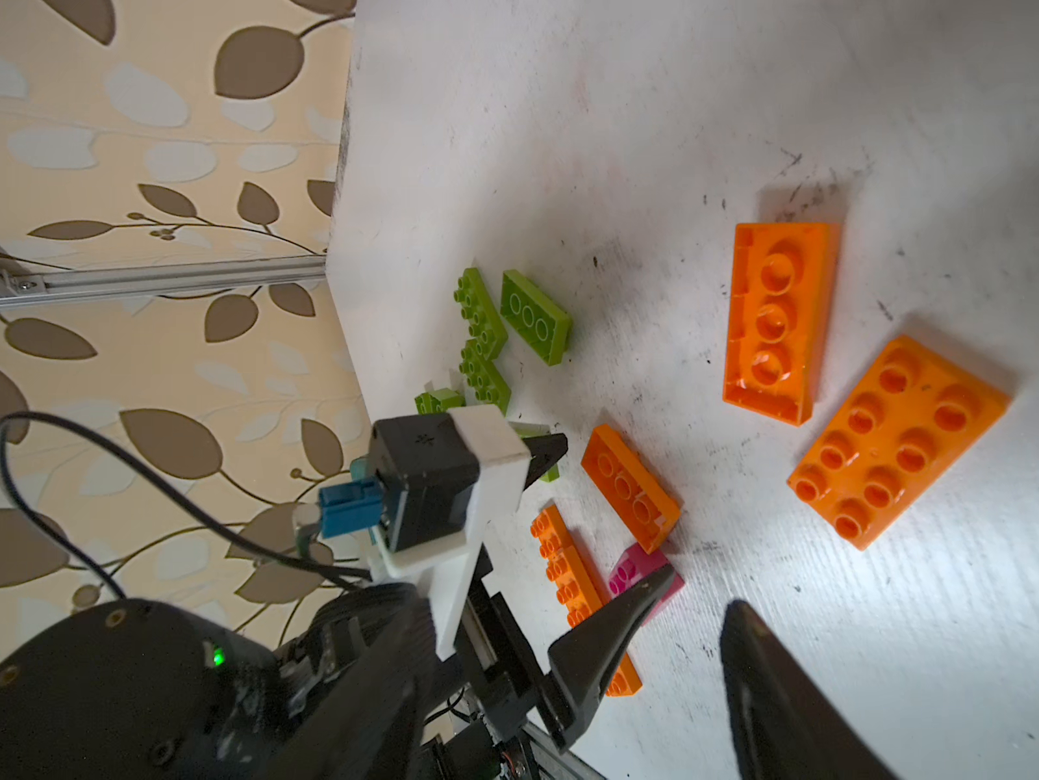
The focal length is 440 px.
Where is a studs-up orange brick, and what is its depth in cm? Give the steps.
Location: (920, 410)
Endpoints: (820, 515), (957, 366)
Size in pixels = sqrt((957 - 820)^2 + (515 - 366)^2) = 202 px
Physical size ≈ 6.1 cm
Depth = focal length * physical size / size in pixels = 440 * 6.1 / 202 = 13.3 cm
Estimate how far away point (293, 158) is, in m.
0.602
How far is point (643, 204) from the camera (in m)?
0.198
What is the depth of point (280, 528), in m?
0.784
